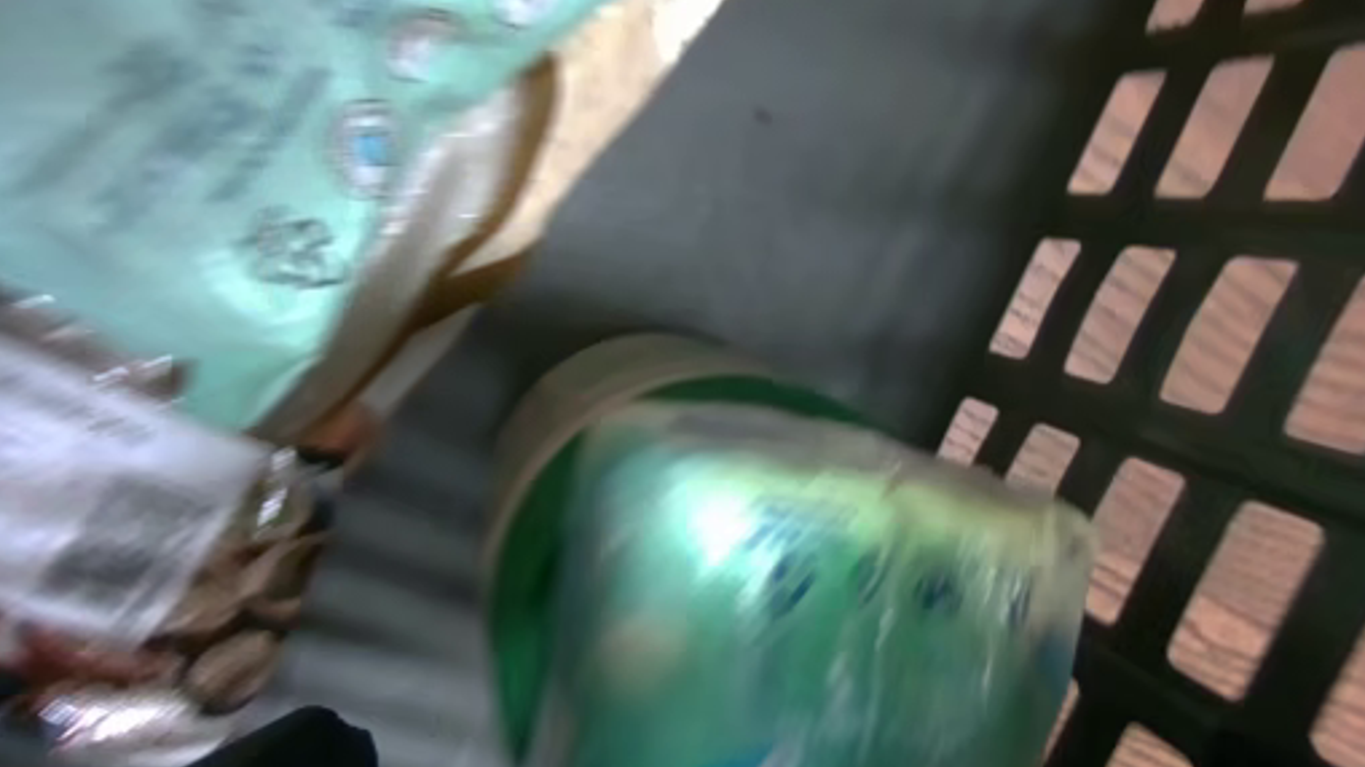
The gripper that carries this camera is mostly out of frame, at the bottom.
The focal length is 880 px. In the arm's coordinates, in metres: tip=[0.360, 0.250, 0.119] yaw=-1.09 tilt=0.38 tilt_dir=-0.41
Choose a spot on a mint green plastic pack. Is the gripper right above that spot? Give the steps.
Mint green plastic pack: pixel (186, 116)
Going straight down, the gripper lands at: (766, 758)
Error right in the image ≈ -0.061 m
Error up in the image ≈ 0.070 m
Image right, in the arm's axes = (cos(yaw), sin(yaw)) = (cos(-1.09), sin(-1.09)) = (0.462, -0.887)
Image up, in the arm's axes = (-sin(yaw), cos(yaw)) = (0.887, 0.462)
Move = error right · image right + error up · image up = -0.061 · (0.462, -0.887) + 0.070 · (0.887, 0.462) = (0.034, 0.086) m
New position = tip + move = (0.360, 0.250) + (0.034, 0.086) = (0.394, 0.336) m
Length of the move = √(0.034² + 0.086²) = 0.092 m
Lined up (within 0.02 m)? 0.092 ≥ 0.02, so no
